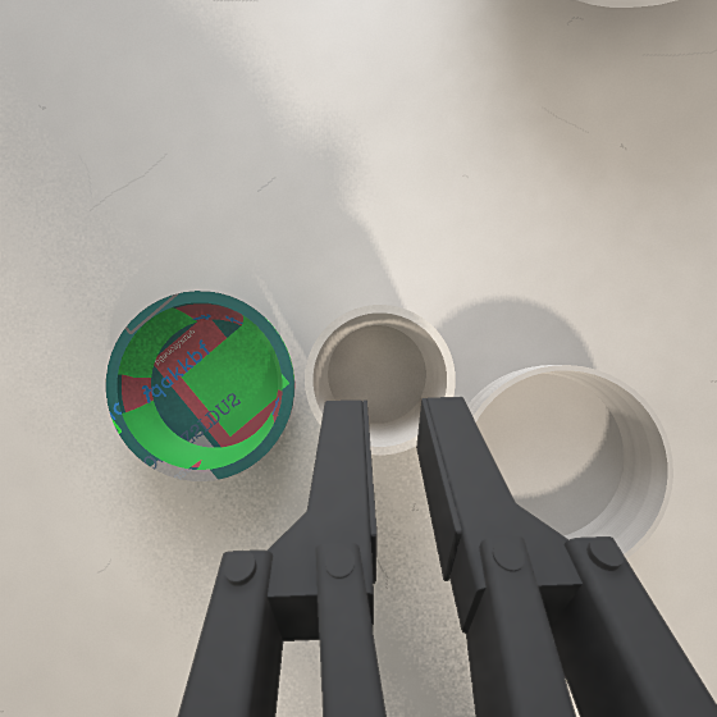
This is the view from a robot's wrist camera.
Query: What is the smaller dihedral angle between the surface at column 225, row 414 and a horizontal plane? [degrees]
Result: Approximately 0 deg.
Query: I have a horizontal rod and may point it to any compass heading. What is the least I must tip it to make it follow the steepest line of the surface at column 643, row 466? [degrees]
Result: Approximately 85 deg.
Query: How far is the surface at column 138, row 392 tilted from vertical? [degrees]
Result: Approximately 25 deg.
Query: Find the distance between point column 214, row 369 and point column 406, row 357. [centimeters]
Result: Approximately 8 cm.
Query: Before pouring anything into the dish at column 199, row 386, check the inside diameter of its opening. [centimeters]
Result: Approximately 6 cm.
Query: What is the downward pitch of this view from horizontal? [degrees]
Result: Approximately 88 deg.
